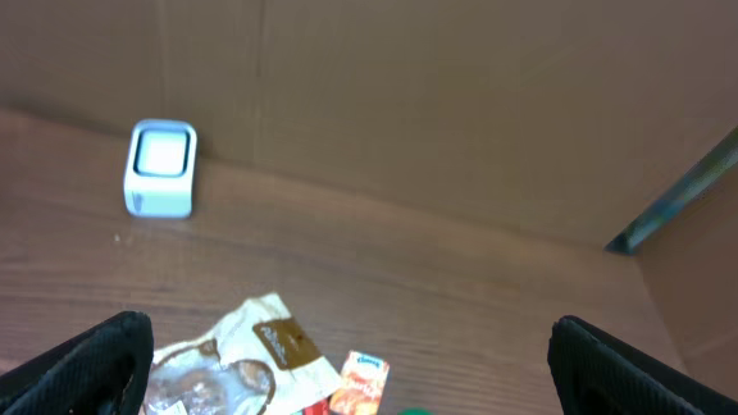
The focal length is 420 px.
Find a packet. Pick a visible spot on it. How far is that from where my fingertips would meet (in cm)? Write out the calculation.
Where the fingertips would meet: at (351, 335), depth ≈ 9.5 cm
Packet: at (358, 396), depth ≈ 46.9 cm
Forward = object depth - fingertip depth = 46.9 - 9.5 = 37.4 cm
Right of the fingertips ≈ 0.6 cm
Down from the fingertips ≈ 20.7 cm
Distance = √(forward² + right² + down²) = √(37.4² + 0.6² + 20.7²) = 42.8 cm
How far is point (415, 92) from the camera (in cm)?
59.2
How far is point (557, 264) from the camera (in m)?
0.71
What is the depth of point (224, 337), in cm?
49.5
